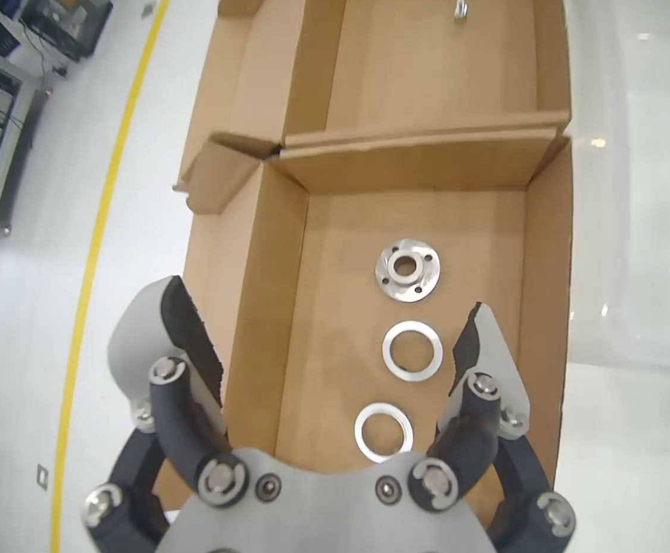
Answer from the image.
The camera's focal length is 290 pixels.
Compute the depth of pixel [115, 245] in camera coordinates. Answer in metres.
Around 1.431 m.
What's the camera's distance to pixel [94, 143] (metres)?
Around 1.666 m.
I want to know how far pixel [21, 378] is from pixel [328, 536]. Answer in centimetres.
It comes to 251.2 cm.
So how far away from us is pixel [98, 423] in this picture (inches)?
50.0 in from the camera.
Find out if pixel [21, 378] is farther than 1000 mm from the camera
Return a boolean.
true
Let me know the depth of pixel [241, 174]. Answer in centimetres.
It's roughly 29.3 cm from the lens.
